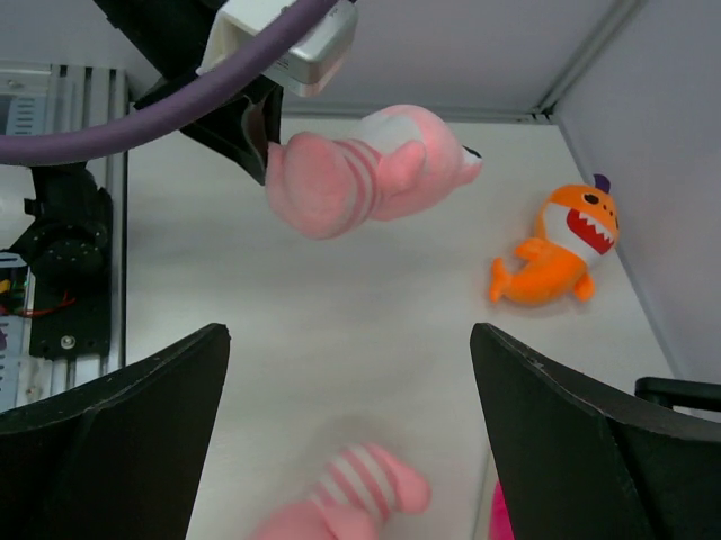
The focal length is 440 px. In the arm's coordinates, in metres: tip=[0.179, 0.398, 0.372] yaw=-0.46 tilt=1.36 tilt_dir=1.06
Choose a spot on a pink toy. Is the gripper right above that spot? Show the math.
Pink toy: pixel (401, 162)
Spot straight below the gripper: (263, 447)
Error right in the picture ≈ 0.056 m
Error up in the picture ≈ 0.161 m
Picture right, in the arm's axes = (cos(yaw), sin(yaw)) = (cos(-0.46), sin(-0.46)) = (0.896, -0.444)
Picture up, in the arm's axes = (-sin(yaw), cos(yaw)) = (0.444, 0.896)
Move = error right × picture right + error up × picture up = 0.056 × (0.896, -0.444) + 0.161 × (0.444, 0.896) = (0.122, 0.119) m
Goal = tip + move = (0.179, 0.398) + (0.122, 0.119) = (0.301, 0.517) m
Length of the move = √(0.122² + 0.119²) = 0.170 m
Lined up (within 0.02 m)? 0.170 ≥ 0.02, so no
